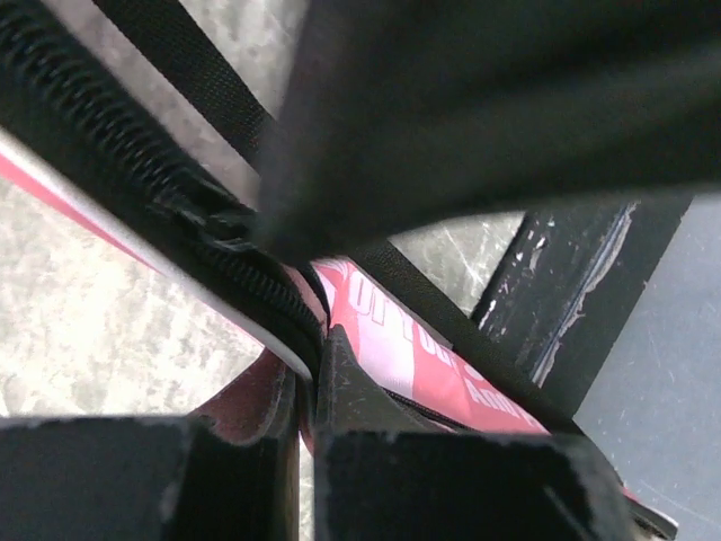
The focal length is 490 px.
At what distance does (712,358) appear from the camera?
0.424 metres

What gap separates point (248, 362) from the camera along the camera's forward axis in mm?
282

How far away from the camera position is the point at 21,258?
22.9cm

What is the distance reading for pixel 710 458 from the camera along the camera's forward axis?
0.452 meters

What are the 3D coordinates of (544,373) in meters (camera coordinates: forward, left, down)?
(0.358, -0.133, 0.075)

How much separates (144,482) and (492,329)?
32.6 centimetres

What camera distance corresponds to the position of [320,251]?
0.068m

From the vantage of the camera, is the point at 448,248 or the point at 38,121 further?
the point at 448,248

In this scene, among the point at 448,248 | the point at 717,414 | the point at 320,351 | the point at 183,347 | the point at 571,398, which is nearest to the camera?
the point at 320,351

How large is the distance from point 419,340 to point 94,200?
0.145 m

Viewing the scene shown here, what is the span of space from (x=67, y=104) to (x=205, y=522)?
0.226ft

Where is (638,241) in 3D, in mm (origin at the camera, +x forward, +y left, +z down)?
(364, -203, -21)

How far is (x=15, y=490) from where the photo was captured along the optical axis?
0.099ft

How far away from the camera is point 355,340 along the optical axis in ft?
0.587

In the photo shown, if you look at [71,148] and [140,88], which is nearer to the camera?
[71,148]

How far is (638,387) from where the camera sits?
1.306 ft

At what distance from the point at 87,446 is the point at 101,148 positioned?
0.061m

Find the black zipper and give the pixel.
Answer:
[201,215]
